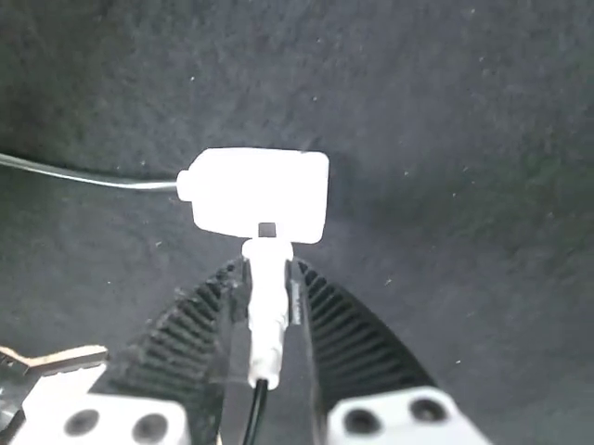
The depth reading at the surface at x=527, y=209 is 6.5 inches.
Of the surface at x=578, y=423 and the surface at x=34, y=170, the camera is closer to the surface at x=34, y=170.
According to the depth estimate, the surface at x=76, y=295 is 8.1 inches from the camera.
